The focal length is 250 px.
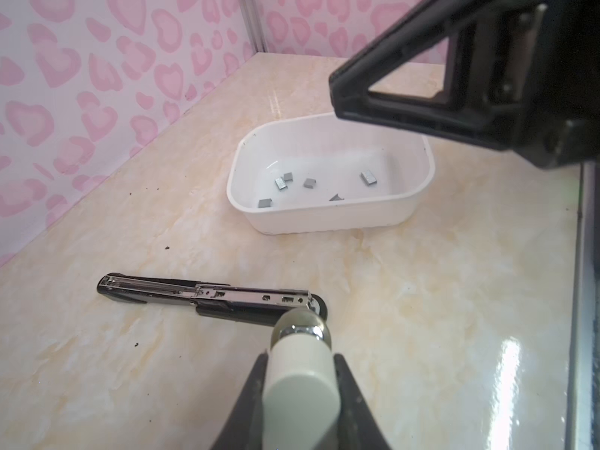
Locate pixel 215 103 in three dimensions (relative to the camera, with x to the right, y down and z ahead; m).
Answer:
(-0.202, -0.270, 0.596)

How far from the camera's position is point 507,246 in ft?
0.905

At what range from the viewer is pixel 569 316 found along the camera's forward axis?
231 mm

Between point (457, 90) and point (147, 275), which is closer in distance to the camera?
point (457, 90)

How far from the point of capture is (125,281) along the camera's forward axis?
1.024ft

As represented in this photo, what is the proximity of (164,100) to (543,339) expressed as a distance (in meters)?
0.740

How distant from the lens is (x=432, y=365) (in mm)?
229

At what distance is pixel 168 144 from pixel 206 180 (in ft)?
0.549

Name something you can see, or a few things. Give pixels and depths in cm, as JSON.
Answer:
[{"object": "staples", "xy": [309, 182], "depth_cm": 37.7}]

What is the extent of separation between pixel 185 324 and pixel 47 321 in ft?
0.684

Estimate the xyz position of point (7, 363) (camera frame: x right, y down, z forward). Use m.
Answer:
(-0.365, 0.161, 0.311)

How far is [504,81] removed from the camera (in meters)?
0.100

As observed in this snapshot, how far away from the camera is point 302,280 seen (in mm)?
299

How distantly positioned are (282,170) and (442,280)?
0.267 meters

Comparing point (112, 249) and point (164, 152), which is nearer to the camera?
point (112, 249)

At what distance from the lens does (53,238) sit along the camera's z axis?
0.429m

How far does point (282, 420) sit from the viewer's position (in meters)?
0.068
